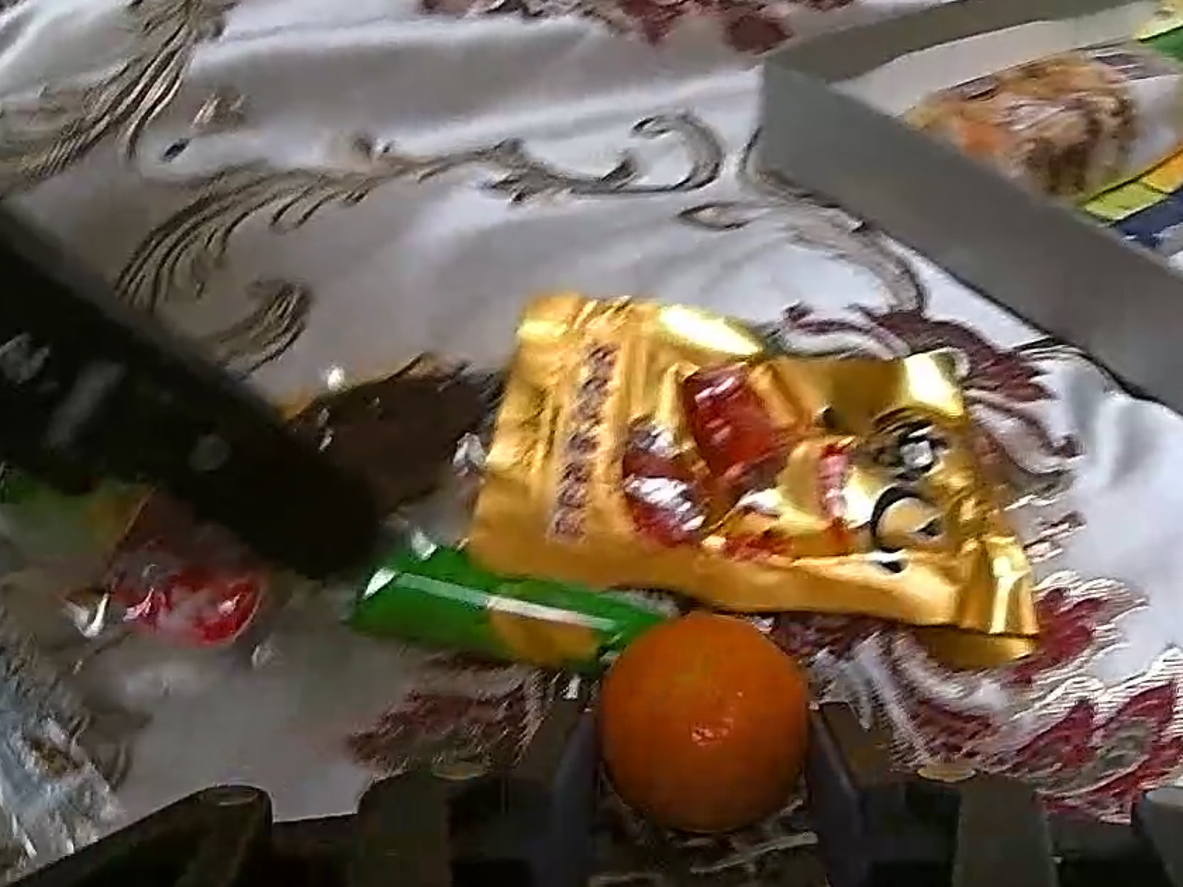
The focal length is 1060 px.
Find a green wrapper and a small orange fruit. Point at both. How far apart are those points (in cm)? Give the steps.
Green wrapper: at (427, 597), depth ≈ 17.2 cm
Small orange fruit: at (702, 711), depth ≈ 13.6 cm
Offset in the image plane ≈ 4.7 cm
Depth offset = 17.2 - 13.6 = 3.6 cm
Straight-line distance = √(offset in the image plane² + depth offset²) = √(4.7² + 3.6²) = 5.9 cm
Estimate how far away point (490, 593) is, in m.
0.174
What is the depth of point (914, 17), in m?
0.323
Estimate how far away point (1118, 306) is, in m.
0.227
